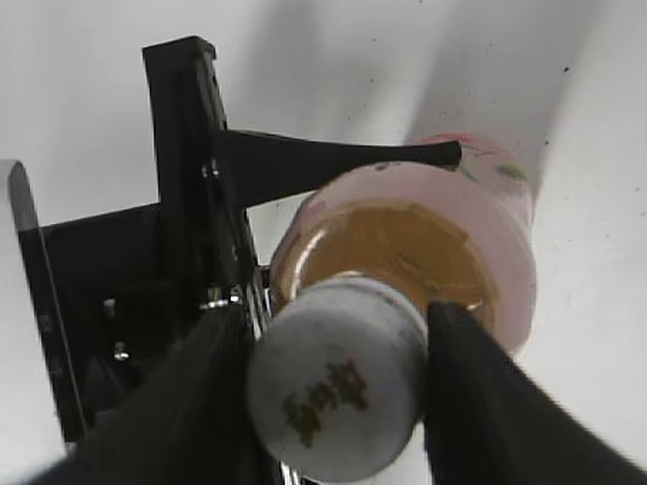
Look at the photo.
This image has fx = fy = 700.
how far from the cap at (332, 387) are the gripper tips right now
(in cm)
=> 1.6 cm
